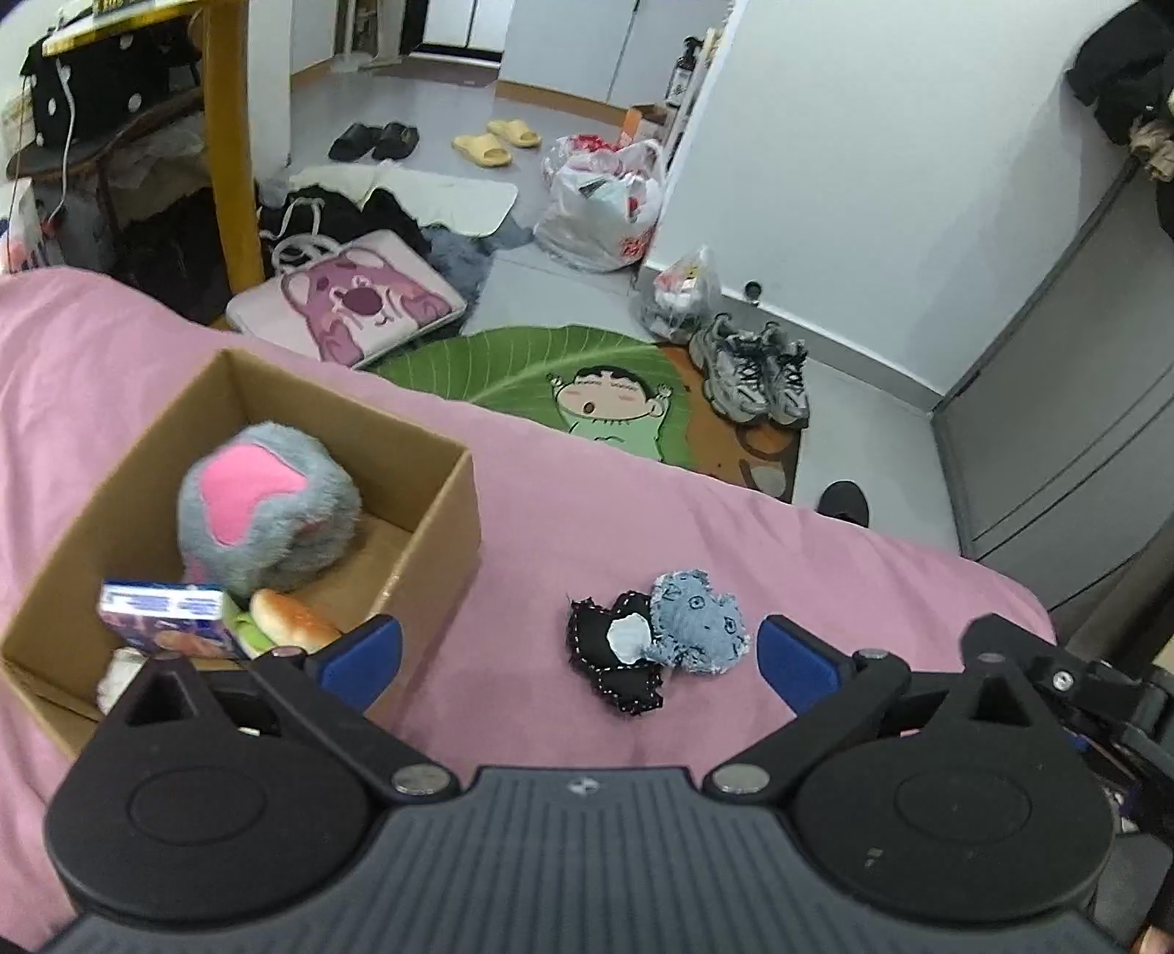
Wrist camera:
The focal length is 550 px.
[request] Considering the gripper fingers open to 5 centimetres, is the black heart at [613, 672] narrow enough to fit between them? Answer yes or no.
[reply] yes
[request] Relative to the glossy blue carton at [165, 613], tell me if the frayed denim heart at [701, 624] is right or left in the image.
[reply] right
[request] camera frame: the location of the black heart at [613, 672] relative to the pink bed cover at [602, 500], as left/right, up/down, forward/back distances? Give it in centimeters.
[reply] right: 0 centimetres / down: 9 centimetres / back: 7 centimetres
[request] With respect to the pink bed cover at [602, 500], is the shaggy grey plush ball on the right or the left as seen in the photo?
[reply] left
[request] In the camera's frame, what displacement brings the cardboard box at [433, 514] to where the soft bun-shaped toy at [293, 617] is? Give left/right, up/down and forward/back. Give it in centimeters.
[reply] left: 7 centimetres / down: 5 centimetres / forward: 1 centimetre
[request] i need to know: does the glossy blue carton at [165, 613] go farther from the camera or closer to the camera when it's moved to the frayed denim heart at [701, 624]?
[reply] farther
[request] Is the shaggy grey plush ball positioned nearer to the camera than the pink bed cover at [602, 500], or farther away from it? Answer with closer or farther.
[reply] closer
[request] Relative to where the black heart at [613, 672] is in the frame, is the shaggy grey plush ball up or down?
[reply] up
